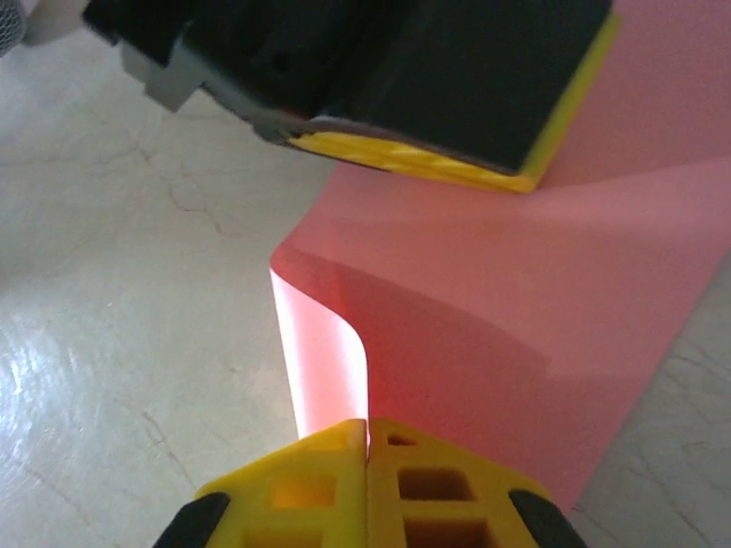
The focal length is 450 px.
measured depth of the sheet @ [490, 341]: 11.3 cm
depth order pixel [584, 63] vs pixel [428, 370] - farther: pixel [428, 370]
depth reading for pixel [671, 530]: 9.2 cm
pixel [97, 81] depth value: 19.6 cm
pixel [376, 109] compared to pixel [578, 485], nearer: pixel [376, 109]
